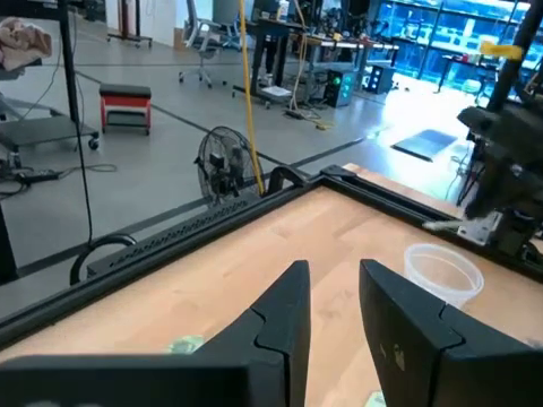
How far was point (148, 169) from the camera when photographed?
2786 millimetres

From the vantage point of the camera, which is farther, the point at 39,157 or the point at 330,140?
the point at 330,140

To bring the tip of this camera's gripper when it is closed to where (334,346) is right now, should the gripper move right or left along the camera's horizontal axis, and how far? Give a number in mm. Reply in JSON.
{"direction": "right", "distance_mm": 53}

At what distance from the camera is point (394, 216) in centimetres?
70.5

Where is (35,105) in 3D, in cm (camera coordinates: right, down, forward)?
(-190.3, -79.3, 309.8)

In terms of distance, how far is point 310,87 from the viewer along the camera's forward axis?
476.4 cm

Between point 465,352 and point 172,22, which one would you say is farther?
point 172,22

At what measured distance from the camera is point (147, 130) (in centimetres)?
340.8

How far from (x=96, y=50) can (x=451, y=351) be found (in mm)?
6363

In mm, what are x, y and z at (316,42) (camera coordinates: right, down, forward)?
(546, -1944, 4395)

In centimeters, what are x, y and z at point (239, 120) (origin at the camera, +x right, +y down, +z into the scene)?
(-34.3, -90.7, 404.8)

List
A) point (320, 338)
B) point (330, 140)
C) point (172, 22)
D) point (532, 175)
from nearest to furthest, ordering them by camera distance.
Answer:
point (532, 175), point (320, 338), point (330, 140), point (172, 22)

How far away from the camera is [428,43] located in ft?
15.144

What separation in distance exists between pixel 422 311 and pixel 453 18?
17.792ft

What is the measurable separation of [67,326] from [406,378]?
1.318ft

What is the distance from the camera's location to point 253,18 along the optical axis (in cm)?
450.4

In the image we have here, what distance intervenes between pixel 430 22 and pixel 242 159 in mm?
3985

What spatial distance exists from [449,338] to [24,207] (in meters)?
2.492

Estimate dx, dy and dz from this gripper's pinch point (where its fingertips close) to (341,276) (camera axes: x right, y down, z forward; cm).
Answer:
(8.2, 8.4, 41.0)

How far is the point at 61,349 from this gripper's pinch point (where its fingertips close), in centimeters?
35.3

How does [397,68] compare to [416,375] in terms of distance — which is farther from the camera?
[397,68]

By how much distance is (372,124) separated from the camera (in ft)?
15.612

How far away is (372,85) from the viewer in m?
5.190

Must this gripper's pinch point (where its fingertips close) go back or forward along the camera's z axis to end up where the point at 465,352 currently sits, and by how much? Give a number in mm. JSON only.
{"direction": "back", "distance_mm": 54}

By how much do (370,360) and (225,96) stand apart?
4.795 meters

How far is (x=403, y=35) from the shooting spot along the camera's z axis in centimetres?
471.3

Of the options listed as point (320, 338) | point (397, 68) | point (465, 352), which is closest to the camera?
point (465, 352)
